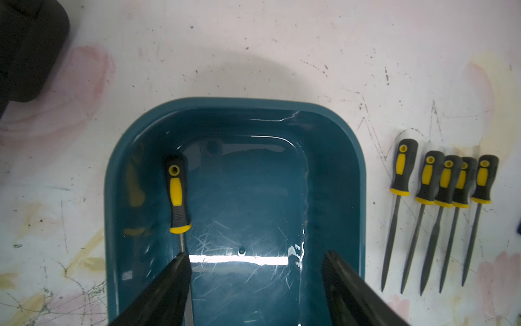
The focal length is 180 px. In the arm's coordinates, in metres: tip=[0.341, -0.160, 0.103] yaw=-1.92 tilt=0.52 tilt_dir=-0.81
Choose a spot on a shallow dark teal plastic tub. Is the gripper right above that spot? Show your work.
Shallow dark teal plastic tub: at (273, 155)
Going straight down, the gripper lands at: (235, 214)
Offset right in the image ≈ 0.038 m
Offset up in the image ≈ 0.053 m
Image right, in the arm's axes = (cos(yaw), sin(yaw)) = (cos(-1.92), sin(-1.92)) = (-0.342, -0.940)
Image up, in the arm's axes = (-sin(yaw), cos(yaw)) = (0.940, -0.342)
Move = offset right · image right + offset up · image up = 0.038 · (-0.342, -0.940) + 0.053 · (0.940, -0.342) = (0.037, -0.054) m
New position = tip + move = (0.341, -0.160) + (0.037, -0.054) = (0.378, -0.214) m
Length of the move = √(0.037² + (-0.054)²) = 0.065 m
Lined up (within 0.02 m)? 0.065 ≥ 0.02, so no
